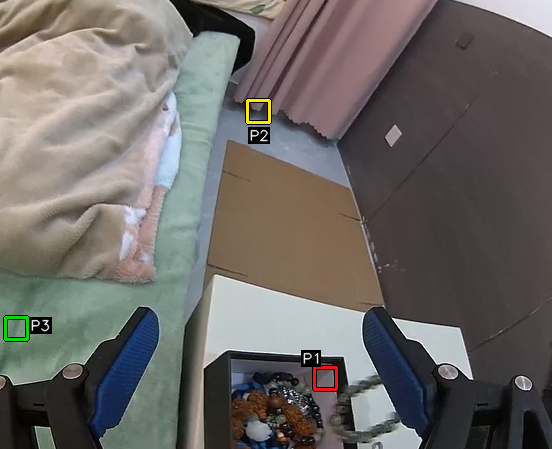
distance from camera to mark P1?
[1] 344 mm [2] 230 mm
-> 2
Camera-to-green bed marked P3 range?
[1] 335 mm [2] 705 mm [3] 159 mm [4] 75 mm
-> 3
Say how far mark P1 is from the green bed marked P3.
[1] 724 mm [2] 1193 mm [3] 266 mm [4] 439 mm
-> 3
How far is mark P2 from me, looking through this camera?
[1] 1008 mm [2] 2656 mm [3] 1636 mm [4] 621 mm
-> 3
